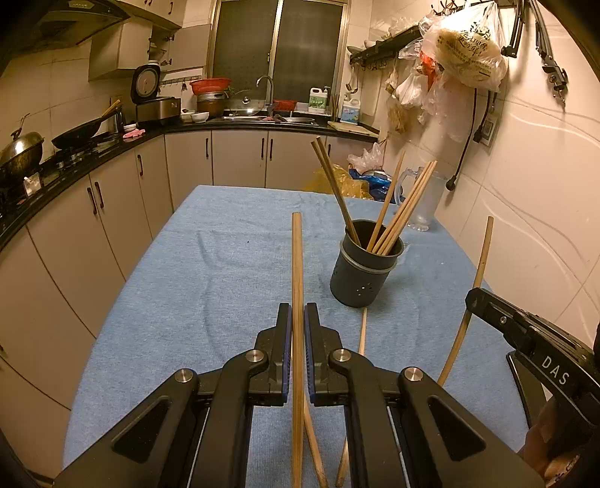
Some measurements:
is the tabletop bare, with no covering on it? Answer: no, it's covered with a blue cloth.
Looking at this photo, what's the depth of the blue cloth near <233, 263>, in millimetres? Answer: Close to 359 millimeters.
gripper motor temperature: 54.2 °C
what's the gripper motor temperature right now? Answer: the gripper motor is at 54.2 °C.
Camera distance of point <143, 410>, in millimetres? Answer: About 44 millimeters.
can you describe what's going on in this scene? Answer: a black gripper is holding a wooden stick upright over a table covered with a blue cloth, and a dark cup with more sticks stands on the table. a second gripper on the right is also holding a stick. behind the table is a kitchen with pale cabinets, a dark countertop and plastic bags hanging on the right wall.
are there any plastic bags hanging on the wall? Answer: yep, several plastic bags are hanging on the right side.
